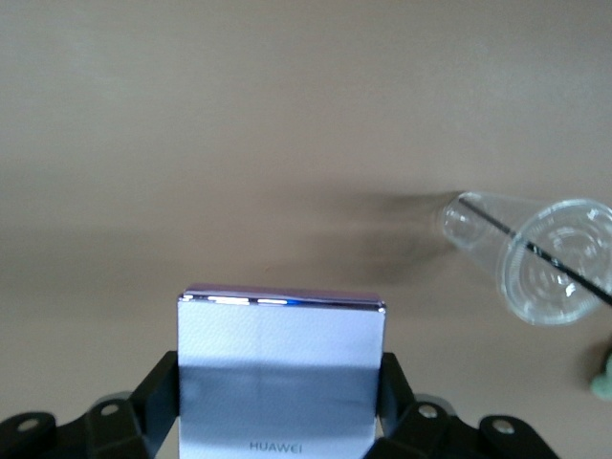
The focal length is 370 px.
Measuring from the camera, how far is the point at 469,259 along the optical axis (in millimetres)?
422

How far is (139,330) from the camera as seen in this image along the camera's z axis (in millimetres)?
402

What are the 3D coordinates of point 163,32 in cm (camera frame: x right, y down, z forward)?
(-12.9, -17.6, 32.6)

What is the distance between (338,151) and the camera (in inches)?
14.64

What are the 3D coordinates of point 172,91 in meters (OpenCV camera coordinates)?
(-0.126, -0.129, 0.340)

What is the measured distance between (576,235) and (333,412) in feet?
0.783

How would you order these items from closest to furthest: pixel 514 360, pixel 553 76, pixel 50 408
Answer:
1. pixel 553 76
2. pixel 50 408
3. pixel 514 360

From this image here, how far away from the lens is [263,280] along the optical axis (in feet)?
1.317

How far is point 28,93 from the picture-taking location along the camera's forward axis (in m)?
0.327

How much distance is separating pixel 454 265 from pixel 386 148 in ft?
0.519

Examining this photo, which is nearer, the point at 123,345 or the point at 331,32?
the point at 331,32

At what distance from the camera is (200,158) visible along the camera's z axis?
0.359m

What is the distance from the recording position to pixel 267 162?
36.7cm

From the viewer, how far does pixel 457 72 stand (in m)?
0.364

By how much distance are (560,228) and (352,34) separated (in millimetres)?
243

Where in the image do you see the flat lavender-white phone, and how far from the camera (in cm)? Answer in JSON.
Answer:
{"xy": [281, 373], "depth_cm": 13.2}

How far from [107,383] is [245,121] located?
330 millimetres

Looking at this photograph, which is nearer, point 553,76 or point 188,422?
point 188,422
